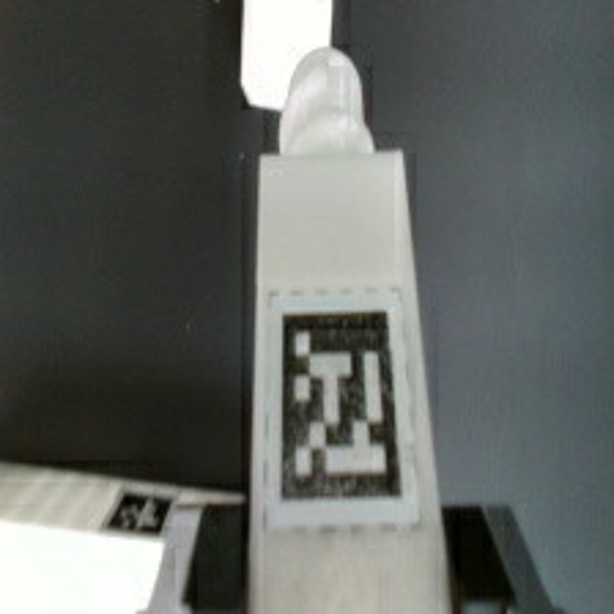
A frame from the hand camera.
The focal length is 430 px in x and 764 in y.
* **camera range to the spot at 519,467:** 200 mm
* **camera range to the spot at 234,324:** 188 mm
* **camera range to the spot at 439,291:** 192 mm
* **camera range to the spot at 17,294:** 182 mm
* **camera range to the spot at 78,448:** 188 mm
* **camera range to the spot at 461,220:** 191 mm
